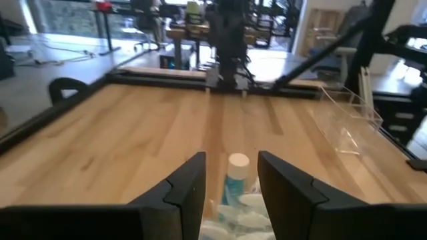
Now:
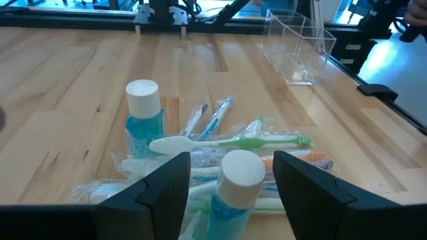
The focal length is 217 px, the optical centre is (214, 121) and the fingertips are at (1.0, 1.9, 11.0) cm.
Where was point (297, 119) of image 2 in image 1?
[345, 184]
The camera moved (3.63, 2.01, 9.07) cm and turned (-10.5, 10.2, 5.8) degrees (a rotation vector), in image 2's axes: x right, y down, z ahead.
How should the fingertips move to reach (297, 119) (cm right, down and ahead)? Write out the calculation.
In image 1: (345, 184)
Lens distortion: small, but there's too little parallax to triangulate reliably
Estimated depth ≈ 29.2 cm
Right of the camera = (x - centre x) × depth / focal length = (297 - 214) × 29.2 / 217 = 11.2 cm
Down from the camera = (y - centre y) × depth / focal length = (119 - 121) × 29.2 / 217 = -0.3 cm
From the fingertips = (right, down, depth) - fingertips = (11.2, -0.3, 29.2) - (1.0, 1.9, 11.0) = (10.2, -2.2, 18.2) cm
Between the fingers? no
